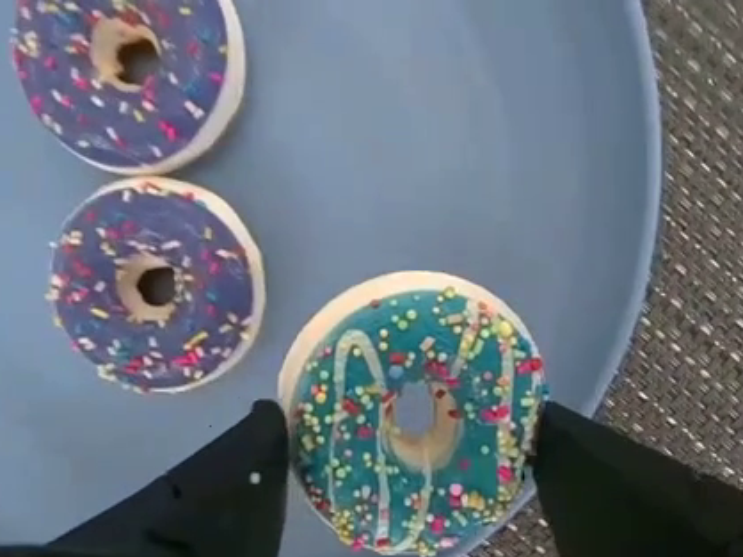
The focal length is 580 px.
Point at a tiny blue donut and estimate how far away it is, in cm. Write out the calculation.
Location: (130, 64)
Opposite edges: (23, 88), (242, 88)
Size in pixels = 242 - 23 = 219 px
Real size: about 4.8 cm
Depth = focal length * real size / size in pixels = 580 * 4.8 / 219 = 12.7 cm
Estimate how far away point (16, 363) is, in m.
0.15
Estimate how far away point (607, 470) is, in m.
0.08
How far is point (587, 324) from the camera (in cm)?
12.4
